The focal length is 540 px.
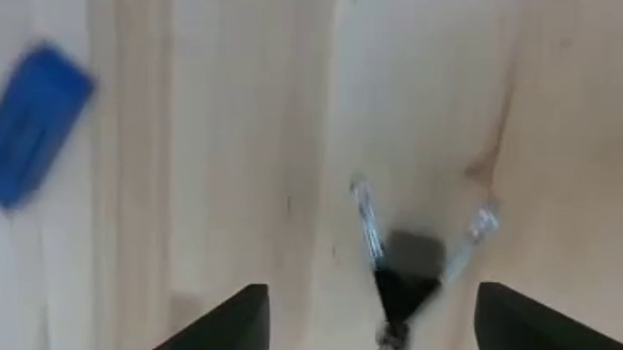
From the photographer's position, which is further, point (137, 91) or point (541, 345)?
point (137, 91)

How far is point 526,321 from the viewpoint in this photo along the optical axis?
84 millimetres

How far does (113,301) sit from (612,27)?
0.524ft

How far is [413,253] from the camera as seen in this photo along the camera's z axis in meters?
0.14

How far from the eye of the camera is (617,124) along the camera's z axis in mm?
126

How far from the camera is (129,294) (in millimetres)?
169

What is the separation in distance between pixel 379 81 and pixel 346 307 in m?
0.06

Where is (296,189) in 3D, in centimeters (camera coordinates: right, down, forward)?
(-0.4, 0.4, 14.9)

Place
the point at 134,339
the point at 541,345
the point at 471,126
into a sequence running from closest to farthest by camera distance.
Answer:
the point at 541,345, the point at 471,126, the point at 134,339

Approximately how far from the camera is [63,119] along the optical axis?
0.16m

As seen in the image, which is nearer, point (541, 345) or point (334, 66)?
point (541, 345)

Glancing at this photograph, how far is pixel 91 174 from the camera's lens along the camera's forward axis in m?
0.17

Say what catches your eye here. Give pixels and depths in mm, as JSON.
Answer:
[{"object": "small black binder clip", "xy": [408, 269], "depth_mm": 144}, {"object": "blue eraser block", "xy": [28, 122], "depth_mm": 157}]

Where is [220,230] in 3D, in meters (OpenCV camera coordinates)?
(-0.026, 0.016, 0.157)

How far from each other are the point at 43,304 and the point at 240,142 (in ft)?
0.30

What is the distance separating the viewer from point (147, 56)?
154mm

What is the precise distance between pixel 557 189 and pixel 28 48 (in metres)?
0.15

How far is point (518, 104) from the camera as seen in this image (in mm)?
131
